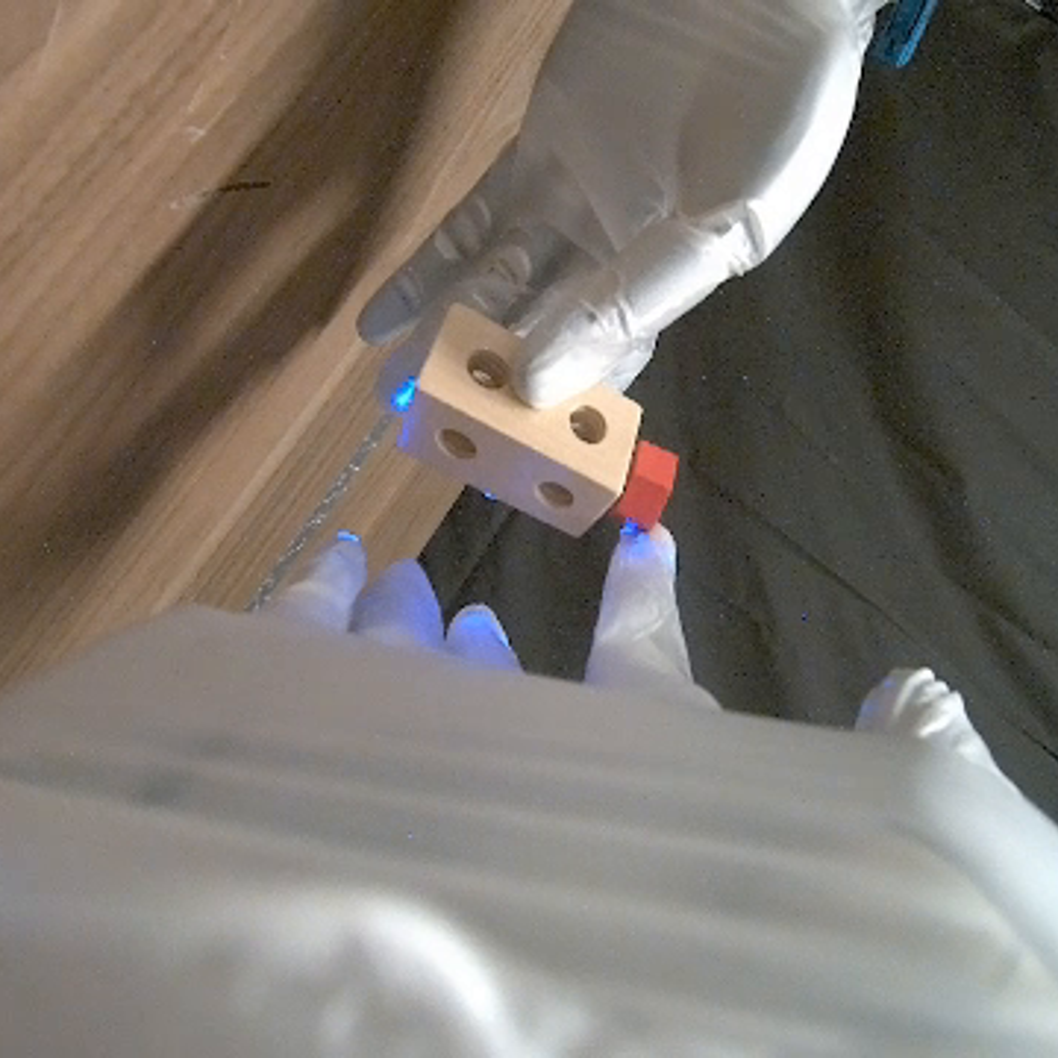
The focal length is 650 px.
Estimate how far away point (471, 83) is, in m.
0.28
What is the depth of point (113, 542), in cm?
23.7
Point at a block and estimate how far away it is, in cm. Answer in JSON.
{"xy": [521, 433], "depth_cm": 18.0}
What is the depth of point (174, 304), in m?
0.20
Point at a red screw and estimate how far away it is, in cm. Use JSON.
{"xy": [650, 480], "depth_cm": 18.6}
